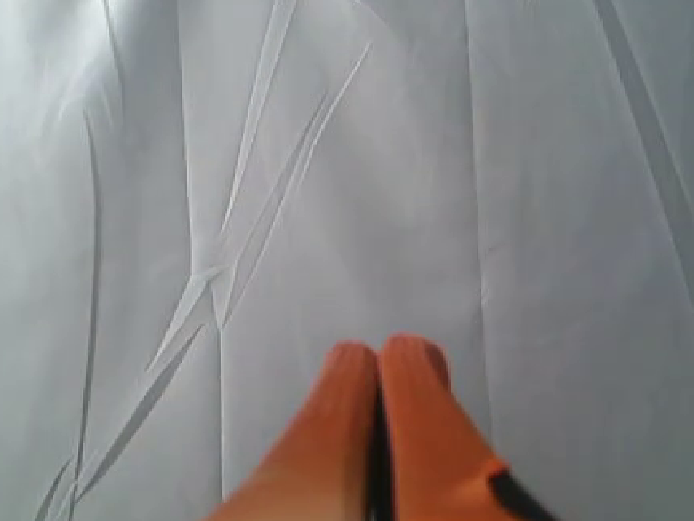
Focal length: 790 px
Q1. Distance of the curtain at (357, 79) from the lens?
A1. 743 millimeters

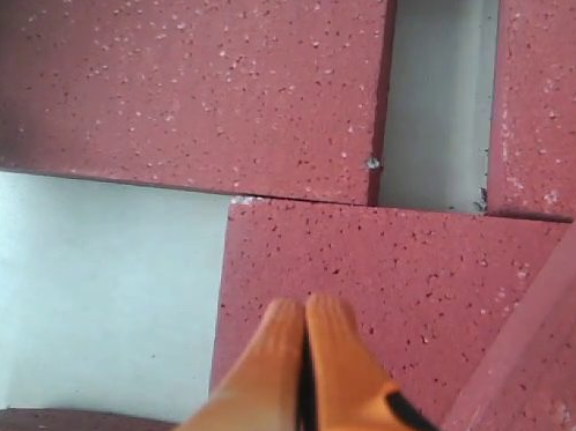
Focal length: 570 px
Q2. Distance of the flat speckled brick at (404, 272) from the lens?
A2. 234 millimeters

